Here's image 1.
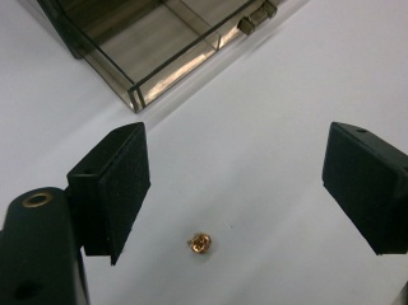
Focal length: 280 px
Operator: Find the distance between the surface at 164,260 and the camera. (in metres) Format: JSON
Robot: {"estimate_m": 0.165}
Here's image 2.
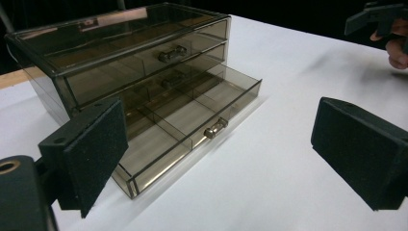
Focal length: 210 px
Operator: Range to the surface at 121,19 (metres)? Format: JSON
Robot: {"estimate_m": 0.302}
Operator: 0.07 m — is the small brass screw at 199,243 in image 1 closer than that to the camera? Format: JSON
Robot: {"estimate": false}
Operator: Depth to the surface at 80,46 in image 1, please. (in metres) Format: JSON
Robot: {"estimate_m": 0.199}
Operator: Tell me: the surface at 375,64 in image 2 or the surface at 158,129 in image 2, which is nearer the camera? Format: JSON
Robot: {"estimate": "surface at 158,129 in image 2"}
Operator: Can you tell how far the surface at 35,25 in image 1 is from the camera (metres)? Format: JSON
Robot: {"estimate_m": 0.224}
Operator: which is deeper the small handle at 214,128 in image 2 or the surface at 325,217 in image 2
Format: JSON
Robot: {"estimate": "small handle at 214,128 in image 2"}
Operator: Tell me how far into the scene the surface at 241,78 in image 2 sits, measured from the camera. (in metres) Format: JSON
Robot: {"estimate_m": 0.322}
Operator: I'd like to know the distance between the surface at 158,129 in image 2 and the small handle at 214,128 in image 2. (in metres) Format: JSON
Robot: {"estimate_m": 0.073}
